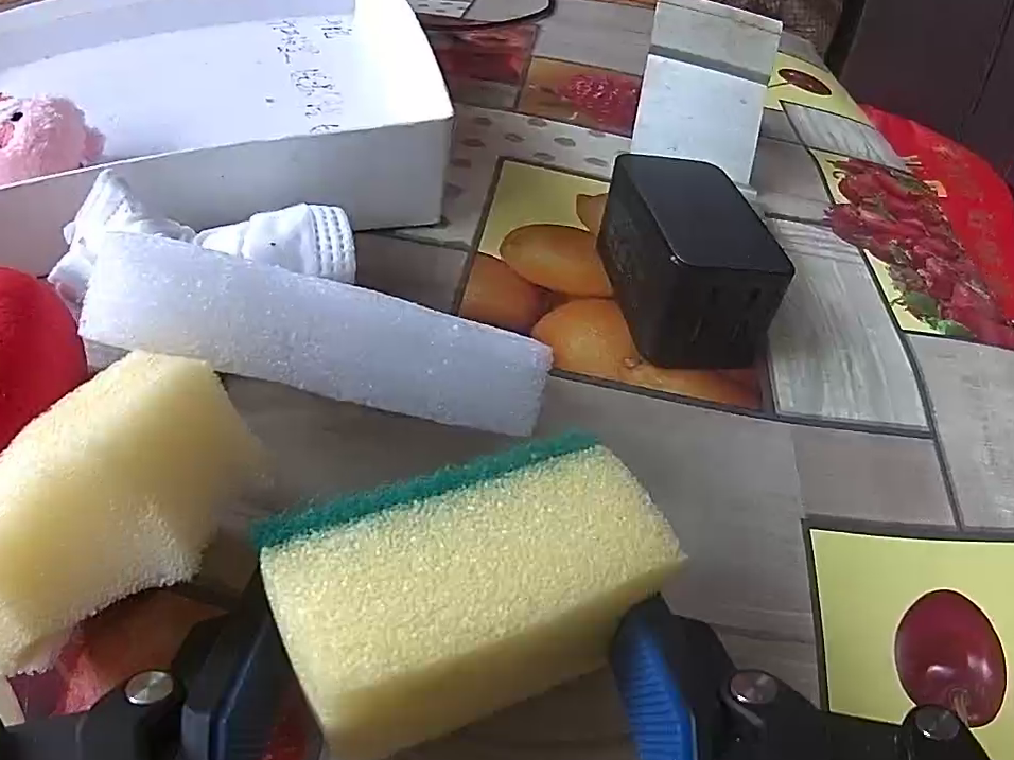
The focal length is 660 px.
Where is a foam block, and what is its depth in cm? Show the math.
Location: (261, 321)
Edge pixels: (304, 390), (329, 280)
Apparent span = sqrt((329 - 304)^2 + (390 - 280)^2) = 113 px
True span ≈ 2.0 cm
Distance from the camera = focal length * true span / apparent span = 660 * 2.0 / 113 = 11.7 cm
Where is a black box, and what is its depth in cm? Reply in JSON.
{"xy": [698, 268], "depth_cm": 16.0}
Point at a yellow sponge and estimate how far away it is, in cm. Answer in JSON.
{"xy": [426, 603], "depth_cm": 8.4}
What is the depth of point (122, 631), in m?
0.118
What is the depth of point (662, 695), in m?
0.078
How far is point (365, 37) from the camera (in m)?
0.332
